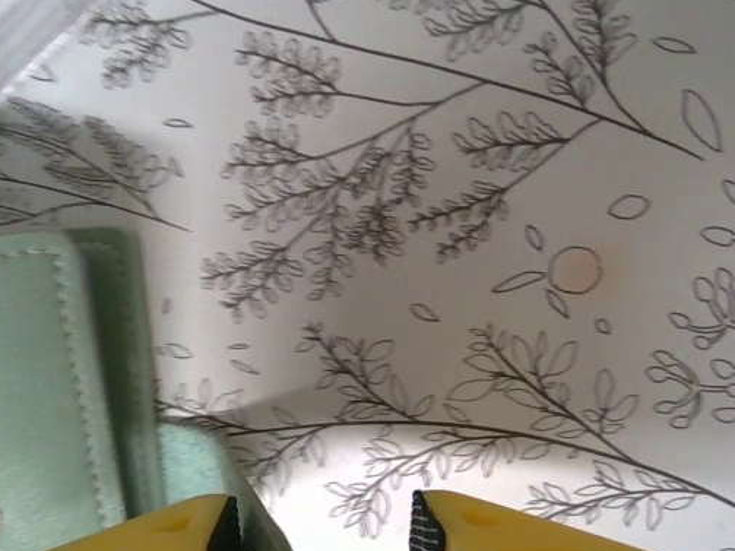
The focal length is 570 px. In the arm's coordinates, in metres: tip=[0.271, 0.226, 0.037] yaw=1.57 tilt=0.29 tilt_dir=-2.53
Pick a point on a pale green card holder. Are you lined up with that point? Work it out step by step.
Pale green card holder: at (0, 370)
Where the gripper would land: (344, 450)
Offset right in the image ≈ -0.058 m
Offset up in the image ≈ 0.023 m
Image right, in the arm's axes = (cos(yaw), sin(yaw)) = (cos(1.57), sin(1.57)) = (0.001, 1.000)
Image up, in the arm's axes = (-sin(yaw), cos(yaw)) = (-1.000, 0.001)
Move = offset right * image right + offset up * image up = -0.058 * (0.001, 1.000) + 0.023 * (-1.000, 0.001) = (-0.023, -0.058) m
Goal = tip + move = (0.271, 0.226) + (-0.023, -0.058) = (0.248, 0.168) m
Length of the move = sqrt((-0.023)^2 + (-0.058)^2) = 0.062 m
Lined up (within 0.02 m)? 0.062 >= 0.02, so no
